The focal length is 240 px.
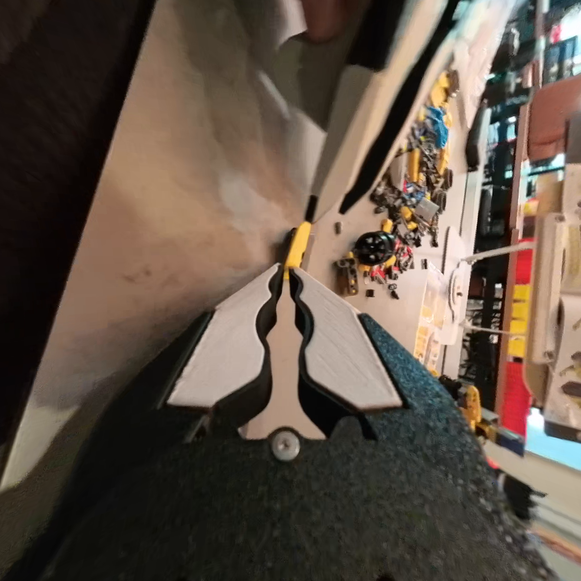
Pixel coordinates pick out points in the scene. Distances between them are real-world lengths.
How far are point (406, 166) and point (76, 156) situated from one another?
33.1 centimetres

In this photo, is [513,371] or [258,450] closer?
[258,450]

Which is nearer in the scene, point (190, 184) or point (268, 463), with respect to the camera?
point (268, 463)

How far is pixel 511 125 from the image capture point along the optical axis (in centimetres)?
167.9

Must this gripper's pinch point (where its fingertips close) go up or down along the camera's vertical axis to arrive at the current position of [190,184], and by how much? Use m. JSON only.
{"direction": "up", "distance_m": 0.037}

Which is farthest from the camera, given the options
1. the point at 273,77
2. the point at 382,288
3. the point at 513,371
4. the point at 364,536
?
the point at 513,371

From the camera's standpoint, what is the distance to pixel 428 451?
5.5cm

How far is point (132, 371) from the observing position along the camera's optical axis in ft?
0.346

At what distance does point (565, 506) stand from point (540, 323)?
6.524m

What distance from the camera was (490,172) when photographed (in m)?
1.678

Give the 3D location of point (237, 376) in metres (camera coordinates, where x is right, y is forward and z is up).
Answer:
(-0.015, 0.071, -0.025)

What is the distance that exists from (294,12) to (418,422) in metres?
0.238

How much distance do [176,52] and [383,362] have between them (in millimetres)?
158

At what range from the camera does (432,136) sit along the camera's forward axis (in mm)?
355

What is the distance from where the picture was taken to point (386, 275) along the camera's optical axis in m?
0.271

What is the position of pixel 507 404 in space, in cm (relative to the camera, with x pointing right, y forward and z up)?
(122.3, 137.1, -63.9)

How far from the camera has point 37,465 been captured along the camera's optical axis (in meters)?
0.086

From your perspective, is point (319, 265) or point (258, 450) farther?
point (319, 265)

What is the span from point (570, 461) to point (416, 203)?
21.202 ft

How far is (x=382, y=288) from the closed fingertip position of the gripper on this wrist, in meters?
0.161

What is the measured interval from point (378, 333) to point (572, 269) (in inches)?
16.87

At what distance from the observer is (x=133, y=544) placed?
4.0 cm

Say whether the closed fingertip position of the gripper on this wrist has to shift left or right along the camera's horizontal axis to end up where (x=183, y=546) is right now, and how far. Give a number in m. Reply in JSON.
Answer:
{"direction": "left", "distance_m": 0.017}

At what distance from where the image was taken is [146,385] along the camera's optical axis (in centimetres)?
6.8

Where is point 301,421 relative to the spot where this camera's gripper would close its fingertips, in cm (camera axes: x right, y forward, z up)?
(0.9, 3.6, -11.6)

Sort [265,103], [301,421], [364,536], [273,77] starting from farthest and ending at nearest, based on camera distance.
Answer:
1. [301,421]
2. [265,103]
3. [273,77]
4. [364,536]

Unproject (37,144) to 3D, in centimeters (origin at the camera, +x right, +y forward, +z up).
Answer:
(-8.2, 7.9, 4.7)
